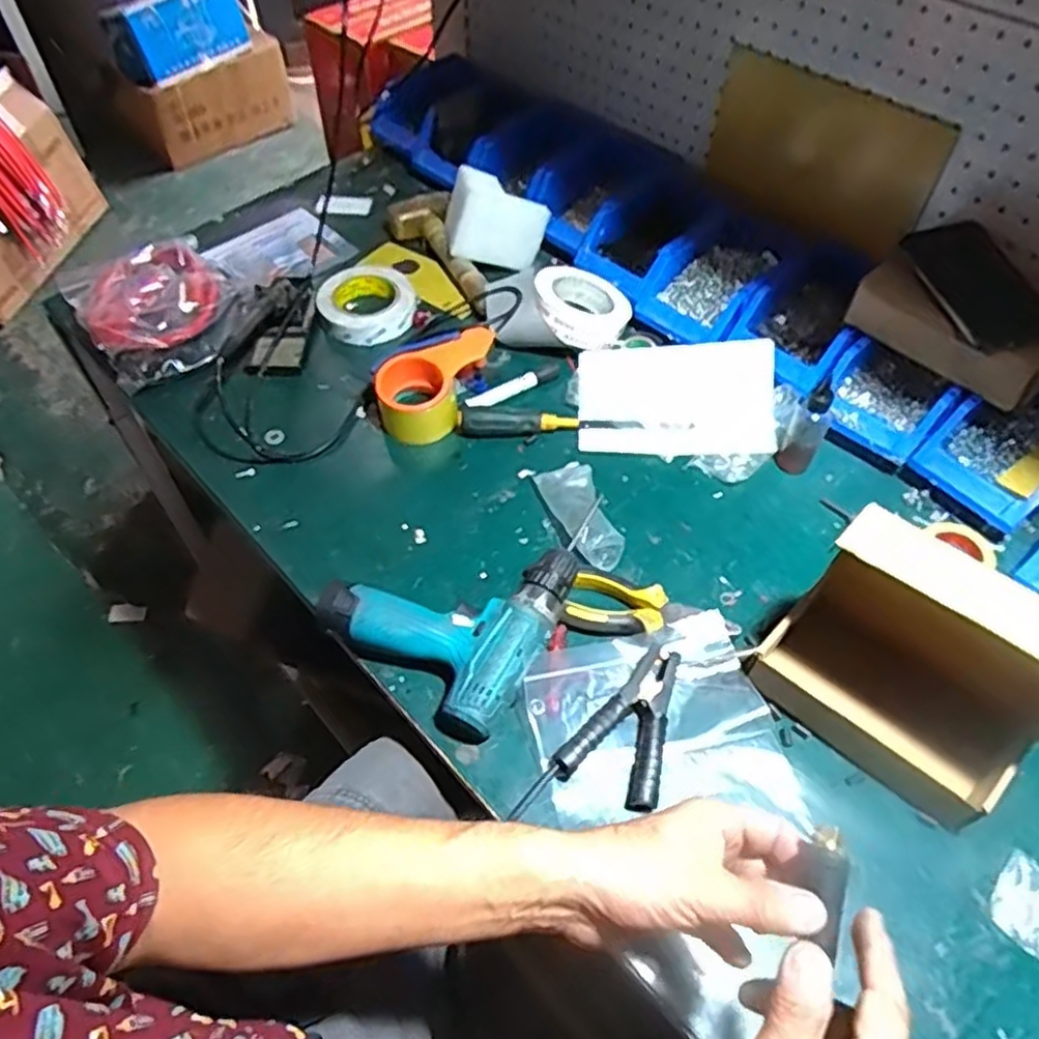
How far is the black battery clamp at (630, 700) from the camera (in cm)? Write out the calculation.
Edges: (676, 653), (558, 780)
Actual size ≈ 14.5 cm
Size in pixels = √((676 - 558)² + (780 - 653)²) = 173 px
Focal length ≈ 730 px
Depth = focal length × actual size / size in pixels = 730 × 14.5 / 173 = 61.2 cm
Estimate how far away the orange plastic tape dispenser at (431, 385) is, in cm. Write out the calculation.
Edges: (372, 387), (494, 341)
Actual size ≈ 14.4 cm
Size in pixels = √((494 - 372)² + (387 - 341)²) = 130 px
Depth = focal length × actual size / size in pixels = 730 × 14.4 / 130 = 80.9 cm
